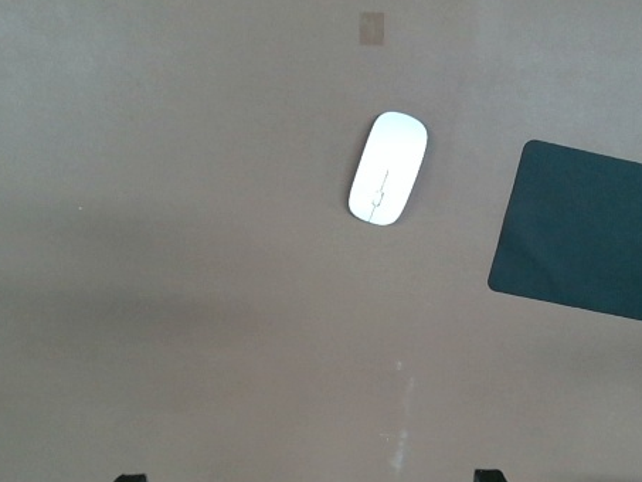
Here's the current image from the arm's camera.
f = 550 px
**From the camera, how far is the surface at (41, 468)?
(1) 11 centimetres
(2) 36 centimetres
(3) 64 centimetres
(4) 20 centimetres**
3

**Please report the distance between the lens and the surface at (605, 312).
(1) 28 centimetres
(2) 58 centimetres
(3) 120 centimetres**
2

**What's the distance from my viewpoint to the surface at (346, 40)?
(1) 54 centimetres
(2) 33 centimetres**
1

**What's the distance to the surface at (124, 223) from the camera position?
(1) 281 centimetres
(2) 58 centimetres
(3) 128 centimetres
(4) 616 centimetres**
2

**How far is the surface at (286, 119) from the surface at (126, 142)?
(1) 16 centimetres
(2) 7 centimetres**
1

